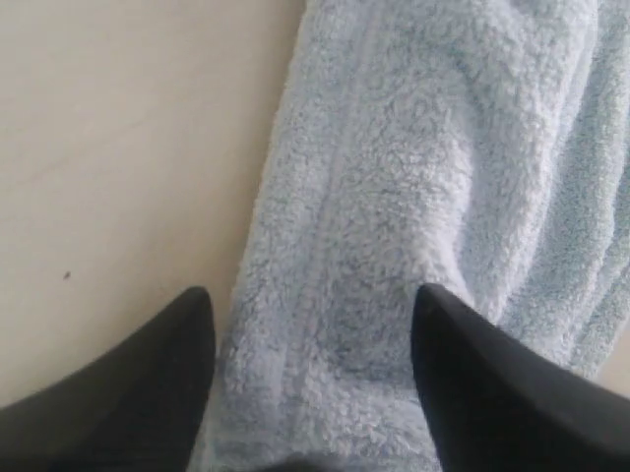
Find the depth of point column 99, row 381.
Estimated at 7.3 cm.
Find the depth of the towel seen at column 325, row 197.
Estimated at 14.1 cm.
Find the depth of point column 113, row 412.
Estimated at 6.4 cm.
Find the depth of point column 91, row 107.
Estimated at 11.8 cm.
